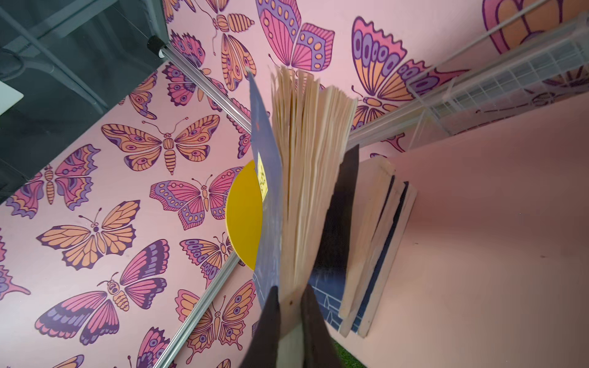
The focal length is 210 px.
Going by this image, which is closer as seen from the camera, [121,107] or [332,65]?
[332,65]

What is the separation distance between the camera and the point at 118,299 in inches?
22.49

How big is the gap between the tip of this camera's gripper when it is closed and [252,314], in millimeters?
707

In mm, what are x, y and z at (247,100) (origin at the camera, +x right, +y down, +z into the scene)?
(-131, -230, 647)

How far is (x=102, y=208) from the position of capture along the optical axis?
582 mm

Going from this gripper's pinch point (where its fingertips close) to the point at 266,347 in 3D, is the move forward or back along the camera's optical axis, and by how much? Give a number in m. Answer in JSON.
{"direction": "back", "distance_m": 0.032}

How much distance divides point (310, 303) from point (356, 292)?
0.10 metres

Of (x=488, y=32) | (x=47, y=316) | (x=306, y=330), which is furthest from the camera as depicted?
(x=47, y=316)

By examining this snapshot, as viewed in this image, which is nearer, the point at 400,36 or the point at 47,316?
the point at 400,36

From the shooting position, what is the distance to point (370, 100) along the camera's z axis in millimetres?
388

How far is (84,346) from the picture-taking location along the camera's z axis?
1.755ft

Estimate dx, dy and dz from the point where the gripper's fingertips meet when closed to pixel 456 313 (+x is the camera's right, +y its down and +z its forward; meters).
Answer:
(0.097, 0.022, 0.024)

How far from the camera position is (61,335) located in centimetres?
52.3

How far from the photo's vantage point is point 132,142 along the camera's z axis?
2.037ft

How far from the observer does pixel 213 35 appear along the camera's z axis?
51.2 centimetres

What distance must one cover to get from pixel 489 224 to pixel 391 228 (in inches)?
2.50

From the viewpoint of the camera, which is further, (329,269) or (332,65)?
(332,65)

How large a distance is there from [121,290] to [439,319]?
747mm

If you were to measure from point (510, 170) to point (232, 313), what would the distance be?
29.19 inches

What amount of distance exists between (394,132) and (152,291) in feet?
2.41

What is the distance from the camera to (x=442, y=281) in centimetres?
13.4

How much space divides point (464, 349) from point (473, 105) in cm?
25.8

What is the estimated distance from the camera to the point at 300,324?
0.08 metres

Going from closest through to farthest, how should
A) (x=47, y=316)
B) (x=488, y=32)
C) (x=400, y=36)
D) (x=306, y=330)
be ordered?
(x=306, y=330) < (x=488, y=32) < (x=400, y=36) < (x=47, y=316)

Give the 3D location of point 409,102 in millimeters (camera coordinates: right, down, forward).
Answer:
(194, -116, 335)

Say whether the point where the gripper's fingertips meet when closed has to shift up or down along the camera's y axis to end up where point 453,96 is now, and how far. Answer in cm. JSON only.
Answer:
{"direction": "up", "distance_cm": 14.6}

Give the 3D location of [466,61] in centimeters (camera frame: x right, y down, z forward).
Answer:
(22.4, -13.9, 26.1)
